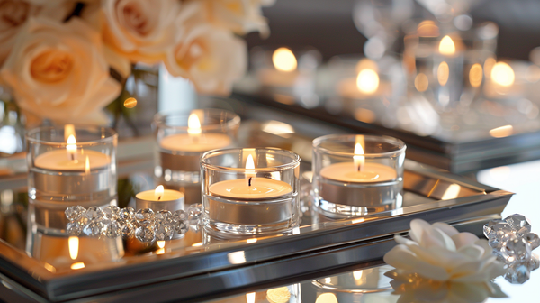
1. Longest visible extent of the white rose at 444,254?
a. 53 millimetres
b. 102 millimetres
a
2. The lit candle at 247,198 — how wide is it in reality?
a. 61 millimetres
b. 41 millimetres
b
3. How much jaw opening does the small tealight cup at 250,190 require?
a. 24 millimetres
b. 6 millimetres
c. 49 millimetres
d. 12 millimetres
c
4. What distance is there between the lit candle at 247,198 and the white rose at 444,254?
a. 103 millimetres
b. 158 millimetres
a
